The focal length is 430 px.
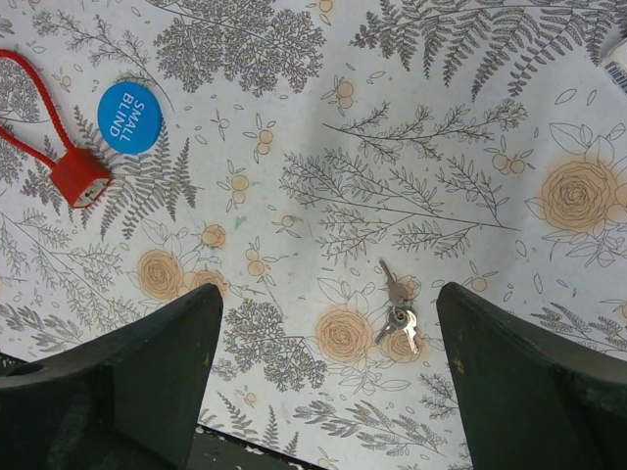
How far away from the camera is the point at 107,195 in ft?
1.08

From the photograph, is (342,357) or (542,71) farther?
(342,357)

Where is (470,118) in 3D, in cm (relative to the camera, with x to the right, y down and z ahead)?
(9.5, -7.0, 25.1)

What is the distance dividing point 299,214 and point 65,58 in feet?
0.69

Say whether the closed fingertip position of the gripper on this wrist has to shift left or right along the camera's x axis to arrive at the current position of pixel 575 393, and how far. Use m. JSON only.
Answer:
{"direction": "right", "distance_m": 0.035}

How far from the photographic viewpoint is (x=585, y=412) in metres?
0.06

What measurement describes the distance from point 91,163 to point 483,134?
0.27 metres

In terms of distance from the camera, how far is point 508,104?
0.801ft

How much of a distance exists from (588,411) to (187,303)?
9.8 cm

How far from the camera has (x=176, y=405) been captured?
0.11 meters

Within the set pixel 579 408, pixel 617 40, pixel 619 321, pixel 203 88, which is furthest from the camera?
pixel 203 88

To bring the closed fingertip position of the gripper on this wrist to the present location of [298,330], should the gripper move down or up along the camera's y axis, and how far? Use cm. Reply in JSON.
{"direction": "down", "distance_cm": 4.8}

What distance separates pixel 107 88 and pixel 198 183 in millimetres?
98

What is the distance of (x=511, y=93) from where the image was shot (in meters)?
0.24

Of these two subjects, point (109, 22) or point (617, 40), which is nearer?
point (617, 40)

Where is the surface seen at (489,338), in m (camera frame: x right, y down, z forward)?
(0.042, 0.025, 0.099)

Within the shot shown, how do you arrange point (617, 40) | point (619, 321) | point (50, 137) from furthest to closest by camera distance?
1. point (50, 137)
2. point (619, 321)
3. point (617, 40)

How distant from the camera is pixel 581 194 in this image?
9.48 inches

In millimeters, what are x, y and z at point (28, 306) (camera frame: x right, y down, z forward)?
(-242, 61, 368)

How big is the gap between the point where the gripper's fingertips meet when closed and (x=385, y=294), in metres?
0.14

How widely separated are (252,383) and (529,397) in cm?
27.0

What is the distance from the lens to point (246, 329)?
0.32 meters

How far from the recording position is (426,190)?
0.868 ft

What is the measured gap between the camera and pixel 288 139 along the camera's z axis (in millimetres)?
283

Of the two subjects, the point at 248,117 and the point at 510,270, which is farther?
the point at 248,117

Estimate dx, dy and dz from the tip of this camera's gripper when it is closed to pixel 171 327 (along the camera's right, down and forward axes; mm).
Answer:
(-40, 3, -43)

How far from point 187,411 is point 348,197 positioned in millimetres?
187
